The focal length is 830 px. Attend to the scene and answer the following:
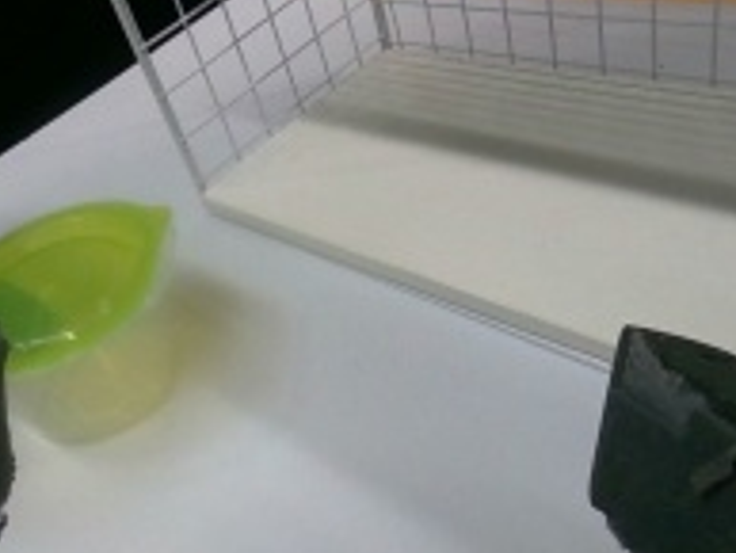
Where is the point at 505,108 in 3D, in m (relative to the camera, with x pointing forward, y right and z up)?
(0.425, 0.064, 0.080)

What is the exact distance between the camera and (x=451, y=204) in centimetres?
37.7

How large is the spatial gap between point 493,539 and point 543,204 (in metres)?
0.15

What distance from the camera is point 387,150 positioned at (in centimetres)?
42.3

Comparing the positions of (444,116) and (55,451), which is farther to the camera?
(444,116)

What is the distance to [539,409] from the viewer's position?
29.9cm

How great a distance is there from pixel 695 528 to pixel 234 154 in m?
0.42

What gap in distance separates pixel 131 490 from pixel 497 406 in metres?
0.14

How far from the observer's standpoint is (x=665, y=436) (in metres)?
0.09

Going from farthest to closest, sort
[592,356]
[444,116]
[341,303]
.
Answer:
1. [444,116]
2. [341,303]
3. [592,356]

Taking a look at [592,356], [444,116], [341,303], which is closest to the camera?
[592,356]

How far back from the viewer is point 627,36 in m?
0.46

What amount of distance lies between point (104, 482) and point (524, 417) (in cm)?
16.2

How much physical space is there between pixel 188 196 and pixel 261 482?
214 millimetres

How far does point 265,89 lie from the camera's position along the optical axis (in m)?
0.53

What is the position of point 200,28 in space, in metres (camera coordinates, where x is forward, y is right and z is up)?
(0.659, -0.134, 0.196)

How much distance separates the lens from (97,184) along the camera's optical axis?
50.3 centimetres

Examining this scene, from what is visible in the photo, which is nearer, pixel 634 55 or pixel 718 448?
pixel 718 448

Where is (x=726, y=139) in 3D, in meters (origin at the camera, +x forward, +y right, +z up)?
(0.367, 0.141, 0.054)

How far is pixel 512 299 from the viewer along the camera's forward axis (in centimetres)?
32.4

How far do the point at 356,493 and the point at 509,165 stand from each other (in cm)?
17.3

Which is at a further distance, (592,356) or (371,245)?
(371,245)

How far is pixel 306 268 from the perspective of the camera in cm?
38.9
